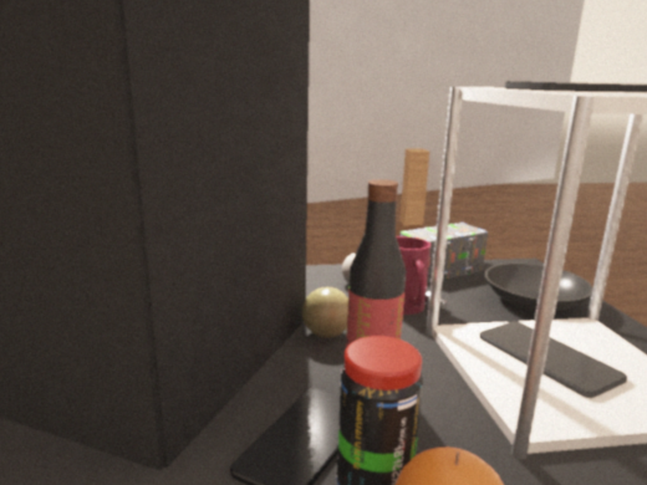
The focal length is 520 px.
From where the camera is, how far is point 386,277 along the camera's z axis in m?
0.523

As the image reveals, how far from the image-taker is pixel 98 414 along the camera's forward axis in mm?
456

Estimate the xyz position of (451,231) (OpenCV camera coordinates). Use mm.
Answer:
(224, -18, 912)

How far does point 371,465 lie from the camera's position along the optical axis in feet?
1.294

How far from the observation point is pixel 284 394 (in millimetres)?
562

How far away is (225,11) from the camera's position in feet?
1.475

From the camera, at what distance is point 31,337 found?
0.459 metres

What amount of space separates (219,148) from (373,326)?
0.238 m

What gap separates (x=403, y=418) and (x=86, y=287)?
0.890 feet

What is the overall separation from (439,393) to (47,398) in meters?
0.399

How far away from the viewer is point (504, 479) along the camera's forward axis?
0.450 meters

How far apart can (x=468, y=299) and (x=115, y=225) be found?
1.942ft

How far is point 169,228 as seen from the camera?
0.413m

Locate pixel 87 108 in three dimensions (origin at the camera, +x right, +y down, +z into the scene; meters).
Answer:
(-0.166, -0.094, 0.365)
